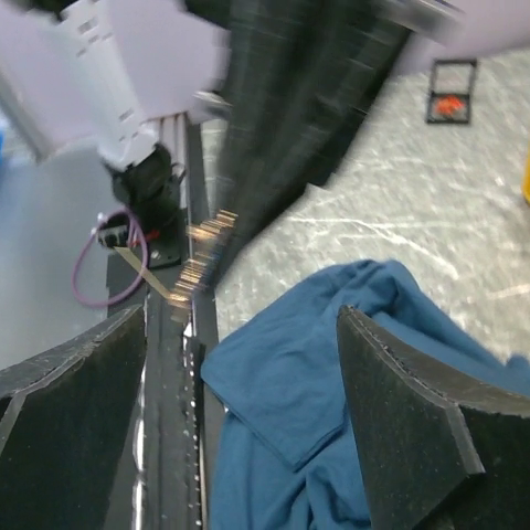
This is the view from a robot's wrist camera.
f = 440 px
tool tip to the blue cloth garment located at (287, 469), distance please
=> 34.1 centimeters, roughly.
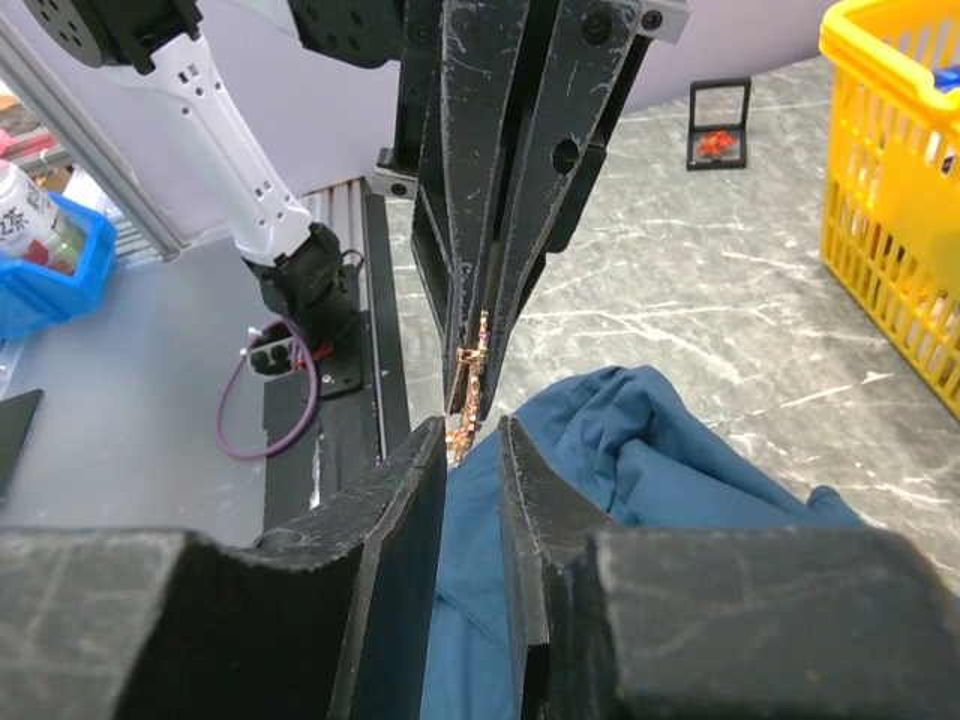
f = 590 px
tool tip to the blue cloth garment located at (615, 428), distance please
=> 34.5 centimeters, roughly.
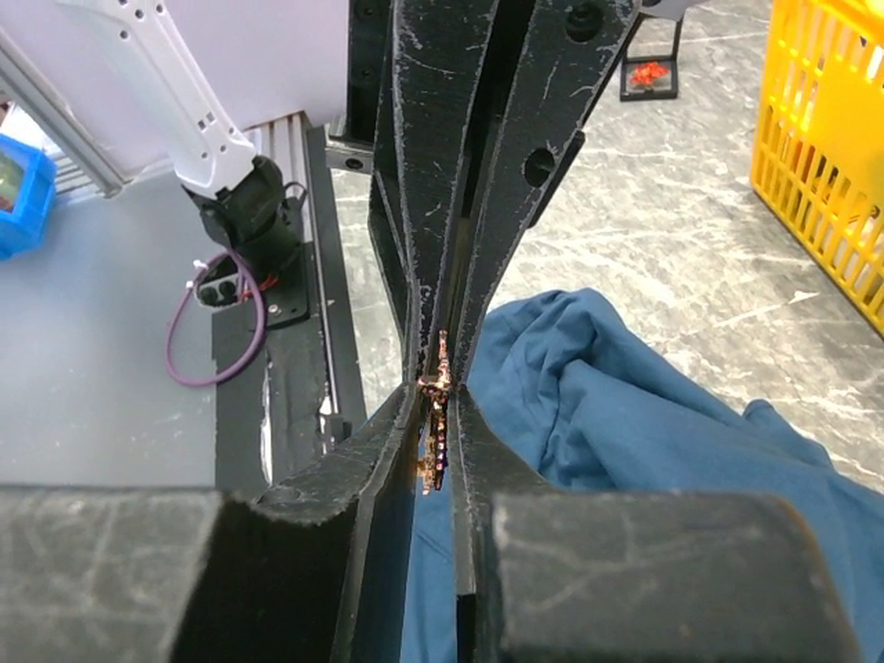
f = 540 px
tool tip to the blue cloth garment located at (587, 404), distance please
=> 28.1 centimeters, roughly.
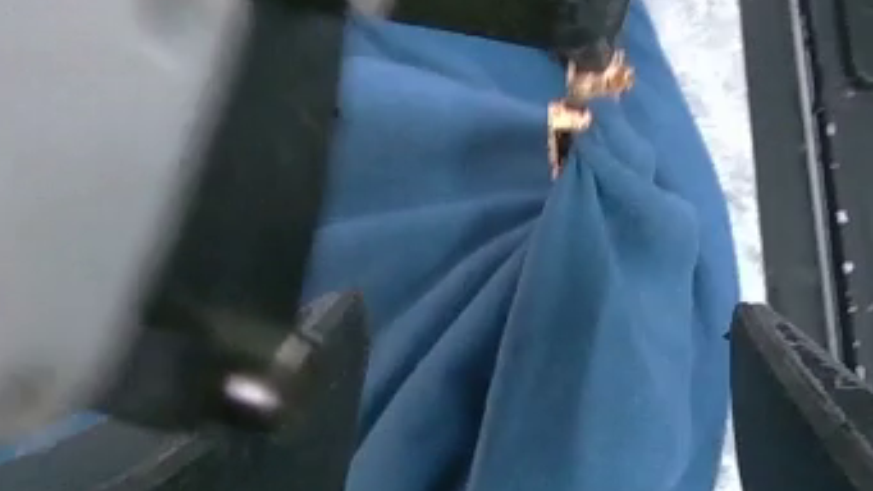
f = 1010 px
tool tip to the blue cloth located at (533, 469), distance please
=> 6.8 centimeters, roughly.
